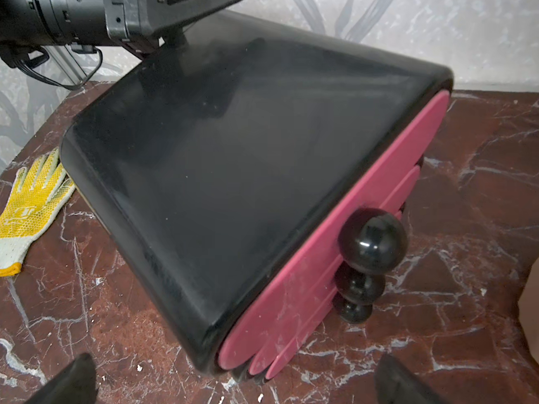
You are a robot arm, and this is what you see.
Query: does the black knob at column 371, row 238 fall within 39 mm of gripper tips
Answer yes or no.
Result: No.
